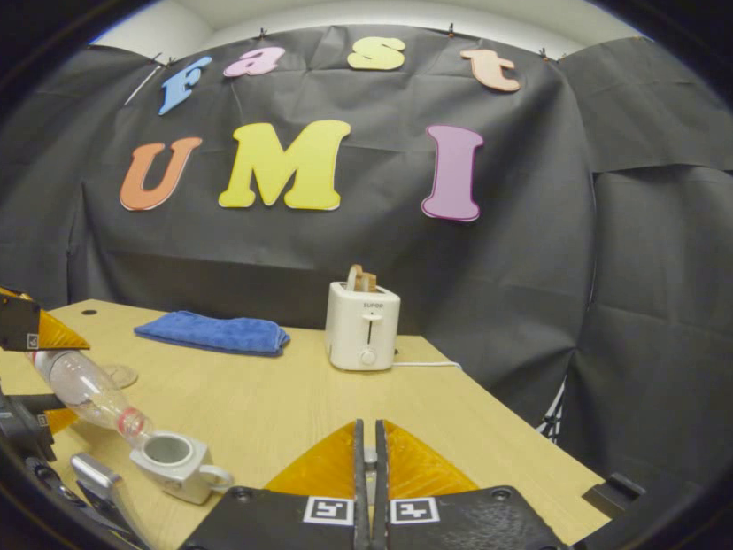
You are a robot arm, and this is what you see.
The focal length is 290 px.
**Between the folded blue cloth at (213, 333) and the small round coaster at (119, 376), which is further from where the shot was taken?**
the folded blue cloth

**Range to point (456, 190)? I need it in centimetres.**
75.1 cm

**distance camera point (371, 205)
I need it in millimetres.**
780 mm

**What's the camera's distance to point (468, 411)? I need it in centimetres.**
40.8 cm

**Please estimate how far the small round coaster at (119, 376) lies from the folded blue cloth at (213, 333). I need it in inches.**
11.7 in

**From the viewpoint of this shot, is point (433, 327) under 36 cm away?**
no

